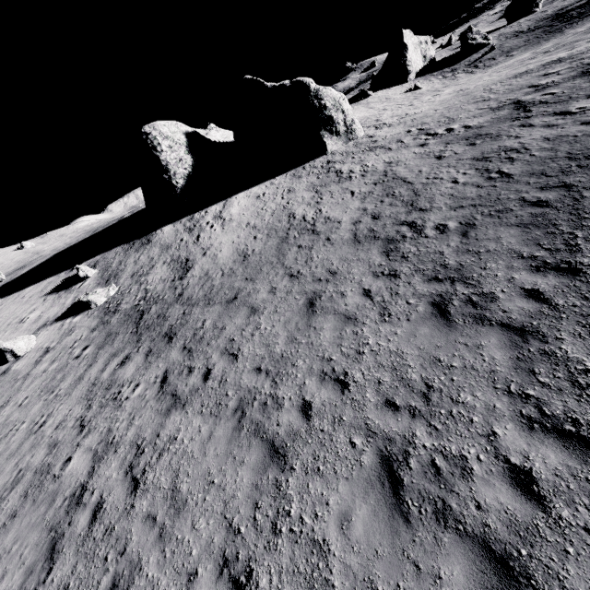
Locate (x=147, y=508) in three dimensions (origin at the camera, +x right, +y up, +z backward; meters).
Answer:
(-3.40, -4.93, -6.81)

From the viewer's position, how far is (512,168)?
1125cm

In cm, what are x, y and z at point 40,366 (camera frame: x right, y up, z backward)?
(-1256, -352, -1454)

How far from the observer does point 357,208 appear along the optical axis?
47.8 ft

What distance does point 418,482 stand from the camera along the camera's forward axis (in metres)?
4.93

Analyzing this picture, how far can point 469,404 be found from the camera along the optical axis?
5512mm

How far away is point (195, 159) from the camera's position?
2417cm

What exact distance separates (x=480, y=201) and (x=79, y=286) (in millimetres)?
24166

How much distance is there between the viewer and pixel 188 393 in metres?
9.34

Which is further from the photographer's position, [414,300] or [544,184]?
[544,184]

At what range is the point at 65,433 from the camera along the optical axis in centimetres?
1025

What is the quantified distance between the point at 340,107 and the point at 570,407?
2557 centimetres

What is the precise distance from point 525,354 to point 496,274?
8.64 feet

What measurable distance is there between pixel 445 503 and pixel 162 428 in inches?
292

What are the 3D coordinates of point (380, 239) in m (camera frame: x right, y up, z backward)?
(3.32, 2.17, -11.49)

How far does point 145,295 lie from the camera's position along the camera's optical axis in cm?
1678

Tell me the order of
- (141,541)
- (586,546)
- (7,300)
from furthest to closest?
(7,300) → (141,541) → (586,546)

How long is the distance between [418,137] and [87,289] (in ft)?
79.0

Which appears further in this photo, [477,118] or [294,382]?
[477,118]

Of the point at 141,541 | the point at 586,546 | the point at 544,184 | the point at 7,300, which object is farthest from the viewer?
the point at 7,300

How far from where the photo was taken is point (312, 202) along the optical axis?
696 inches

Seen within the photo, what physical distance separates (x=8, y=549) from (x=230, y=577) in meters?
6.75

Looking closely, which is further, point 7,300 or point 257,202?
point 7,300
